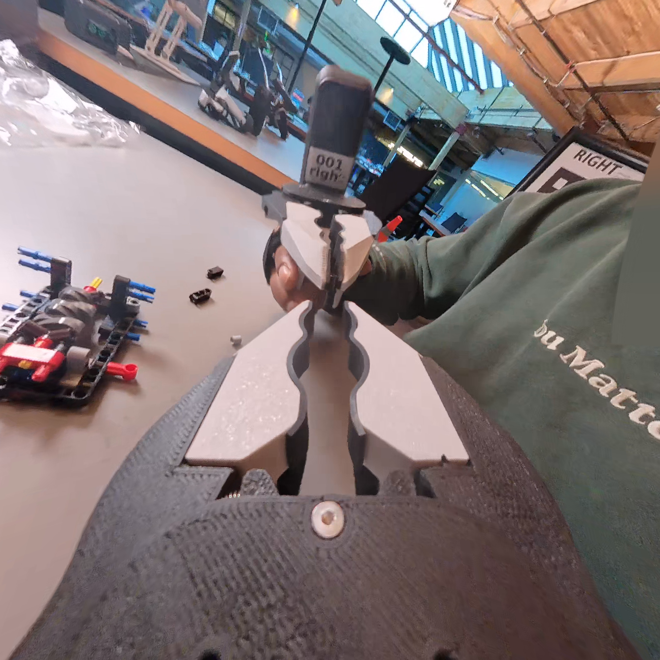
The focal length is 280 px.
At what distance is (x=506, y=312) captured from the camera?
277mm

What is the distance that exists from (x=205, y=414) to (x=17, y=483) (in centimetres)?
12.6

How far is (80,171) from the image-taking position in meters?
0.328

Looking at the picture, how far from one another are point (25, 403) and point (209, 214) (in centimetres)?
35.3

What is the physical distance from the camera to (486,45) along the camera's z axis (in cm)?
388.2

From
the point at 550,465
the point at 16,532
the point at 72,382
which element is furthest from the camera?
the point at 550,465

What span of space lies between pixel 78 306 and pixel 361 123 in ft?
0.777

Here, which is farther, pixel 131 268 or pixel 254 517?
pixel 131 268

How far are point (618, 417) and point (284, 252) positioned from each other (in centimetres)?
24.4

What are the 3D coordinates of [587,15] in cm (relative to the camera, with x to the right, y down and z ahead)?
(295.3, -360.4, 317.8)

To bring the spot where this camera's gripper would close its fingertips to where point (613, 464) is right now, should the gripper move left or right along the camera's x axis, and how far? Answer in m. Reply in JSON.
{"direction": "right", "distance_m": 0.175}

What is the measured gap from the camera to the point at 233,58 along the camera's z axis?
1.953 feet

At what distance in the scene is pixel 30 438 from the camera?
137mm

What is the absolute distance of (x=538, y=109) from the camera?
4.258 metres

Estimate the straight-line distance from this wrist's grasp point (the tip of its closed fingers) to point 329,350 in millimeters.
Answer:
175

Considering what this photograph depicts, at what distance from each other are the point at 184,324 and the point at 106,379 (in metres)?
0.075

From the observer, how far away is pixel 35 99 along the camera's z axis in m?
0.347

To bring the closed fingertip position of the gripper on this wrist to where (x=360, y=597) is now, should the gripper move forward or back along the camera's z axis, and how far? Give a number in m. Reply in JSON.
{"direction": "back", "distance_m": 0.111}

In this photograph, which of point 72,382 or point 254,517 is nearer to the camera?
point 254,517

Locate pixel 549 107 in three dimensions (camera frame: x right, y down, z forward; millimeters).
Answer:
(3378, -3415, 4255)

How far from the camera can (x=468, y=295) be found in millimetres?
319

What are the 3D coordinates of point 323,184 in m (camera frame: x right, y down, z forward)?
(-0.006, -0.136, 0.258)

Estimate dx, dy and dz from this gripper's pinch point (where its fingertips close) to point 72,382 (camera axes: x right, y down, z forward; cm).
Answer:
(-14.4, 4.4, 0.2)

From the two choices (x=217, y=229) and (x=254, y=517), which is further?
(x=217, y=229)

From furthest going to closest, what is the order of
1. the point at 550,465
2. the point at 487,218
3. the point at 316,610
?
the point at 487,218
the point at 550,465
the point at 316,610

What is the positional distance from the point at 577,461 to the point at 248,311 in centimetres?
29.7

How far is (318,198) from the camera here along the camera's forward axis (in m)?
0.226
